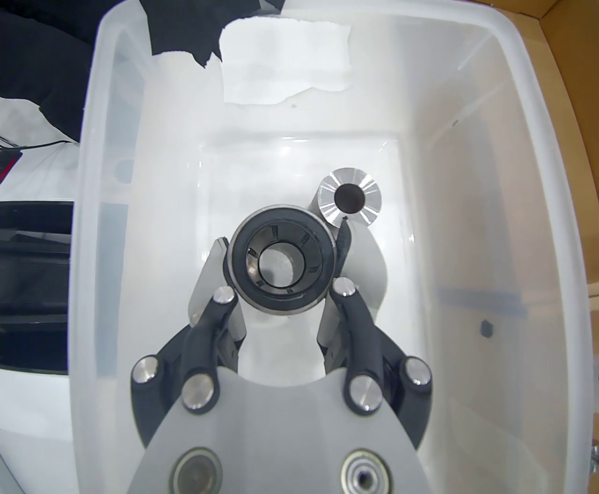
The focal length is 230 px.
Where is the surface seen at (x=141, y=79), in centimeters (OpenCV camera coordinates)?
(-7.7, -8.2, 11.0)

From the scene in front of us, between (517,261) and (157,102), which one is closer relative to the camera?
(517,261)

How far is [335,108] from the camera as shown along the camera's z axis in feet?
0.520

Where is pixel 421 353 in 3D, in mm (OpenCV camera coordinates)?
(99, 87, 164)

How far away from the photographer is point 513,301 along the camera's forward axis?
4.00 inches

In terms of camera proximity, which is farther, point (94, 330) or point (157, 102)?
point (157, 102)

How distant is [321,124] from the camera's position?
6.85 inches

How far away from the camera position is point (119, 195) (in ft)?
0.311

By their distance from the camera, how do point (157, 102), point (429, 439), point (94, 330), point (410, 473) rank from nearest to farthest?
point (410, 473) < point (94, 330) < point (157, 102) < point (429, 439)

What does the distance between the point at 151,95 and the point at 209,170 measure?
6.6cm

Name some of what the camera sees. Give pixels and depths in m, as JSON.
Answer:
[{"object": "bin", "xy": [88, 188], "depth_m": 0.081}, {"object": "bearing", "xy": [243, 247], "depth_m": 0.110}, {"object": "sleeve", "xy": [372, 199], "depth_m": 0.128}]

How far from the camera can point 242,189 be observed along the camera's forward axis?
0.586 ft

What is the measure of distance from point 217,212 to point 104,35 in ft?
0.373

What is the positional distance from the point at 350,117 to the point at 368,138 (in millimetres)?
29

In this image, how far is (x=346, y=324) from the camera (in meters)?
0.077

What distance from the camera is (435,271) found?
0.516 ft

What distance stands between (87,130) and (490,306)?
0.674ft

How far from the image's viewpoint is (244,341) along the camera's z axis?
16.4 cm
